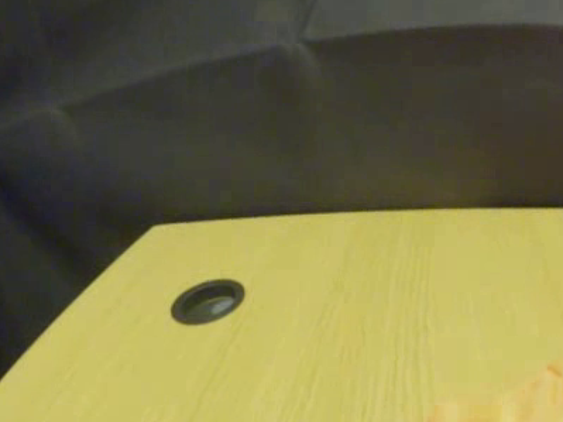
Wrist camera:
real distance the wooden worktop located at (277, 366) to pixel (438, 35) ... 0.322 metres
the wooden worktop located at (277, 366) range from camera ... 0.232 metres
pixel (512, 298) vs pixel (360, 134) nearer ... Pixel (512, 298)
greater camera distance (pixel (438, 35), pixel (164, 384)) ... Pixel (438, 35)
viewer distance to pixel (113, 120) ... 0.506 metres
